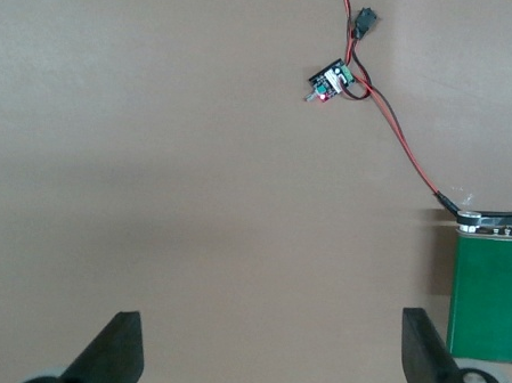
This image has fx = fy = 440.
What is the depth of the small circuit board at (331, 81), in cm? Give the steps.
Physical size: about 6.5 cm
Endpoints: (306, 98), (349, 69)
Size in pixels = sqrt((349 - 306)^2 + (98 - 69)^2) = 52 px
Distance = focal length * physical size / size in pixels = 440 * 6.5 / 52 = 55.0 cm
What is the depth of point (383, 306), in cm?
59.5
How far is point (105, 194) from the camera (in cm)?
57.6
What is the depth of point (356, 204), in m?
0.582
